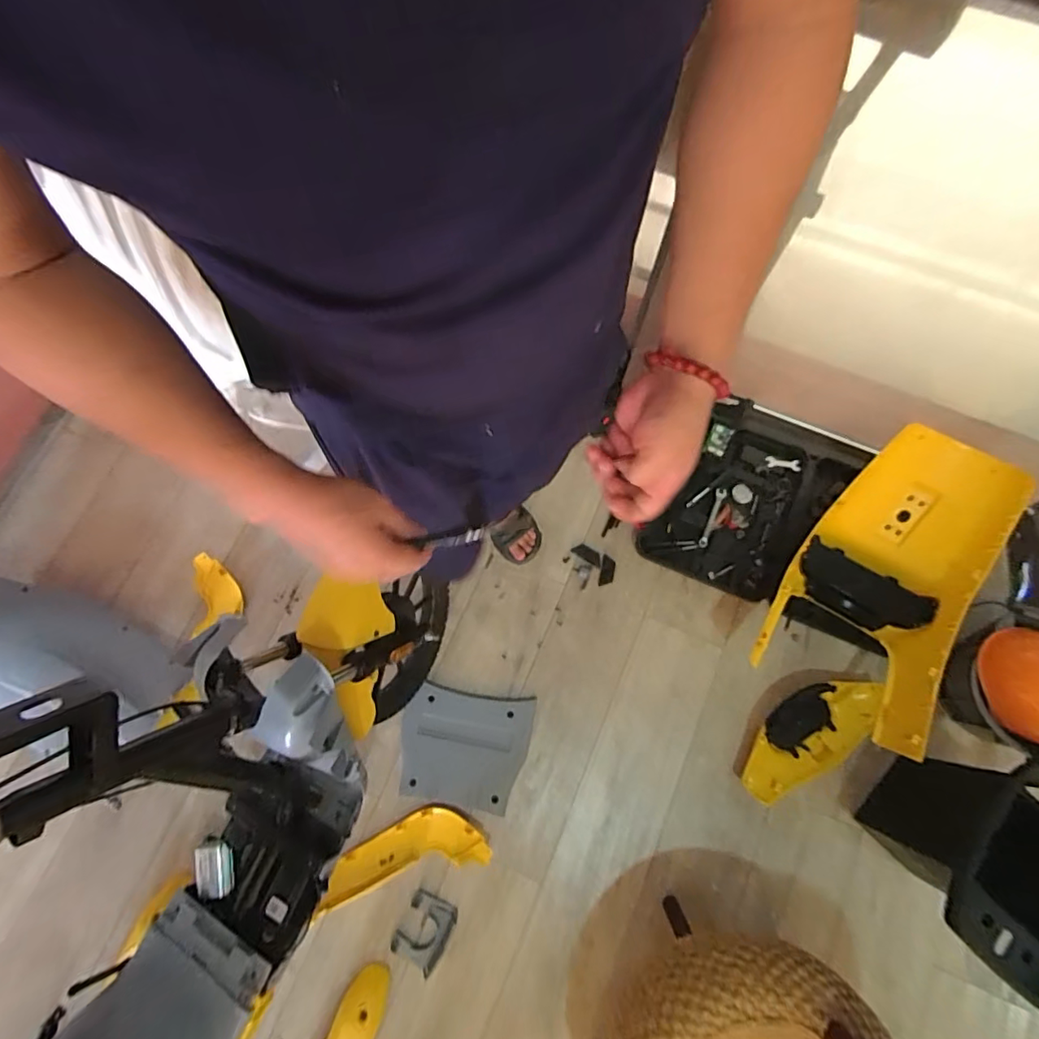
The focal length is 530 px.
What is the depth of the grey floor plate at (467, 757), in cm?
121.6
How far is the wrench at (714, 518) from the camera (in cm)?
134.0
